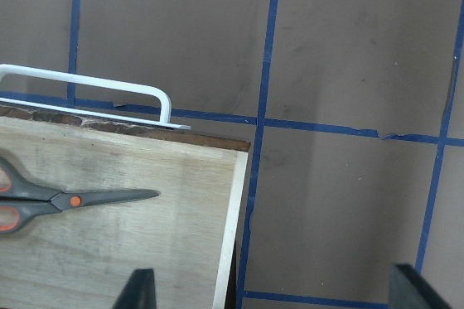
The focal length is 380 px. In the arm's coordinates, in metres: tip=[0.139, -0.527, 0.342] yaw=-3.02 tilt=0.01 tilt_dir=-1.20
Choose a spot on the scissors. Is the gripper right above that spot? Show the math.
Scissors: pixel (12, 201)
Spot straight below the gripper: (252, 157)
Gap right in the image ≈ -0.229 m
Gap up in the image ≈ -0.019 m
Image right, in the arm's axes = (cos(yaw), sin(yaw)) = (cos(-3.02), sin(-3.02)) = (-0.993, -0.121)
Image up, in the arm's axes = (-sin(yaw), cos(yaw)) = (0.121, -0.993)
Move = gap right × image right + gap up × image up = -0.229 × (-0.993, -0.121) + (-0.019) × (0.121, -0.993) = (0.225, 0.047) m
Goal = tip + move = (0.139, -0.527) + (0.225, 0.047) = (0.364, -0.480) m
Distance to move = √(0.225² + 0.047²) = 0.230 m
Lined up (within 0.02 m)? 0.230 ≥ 0.02, so no
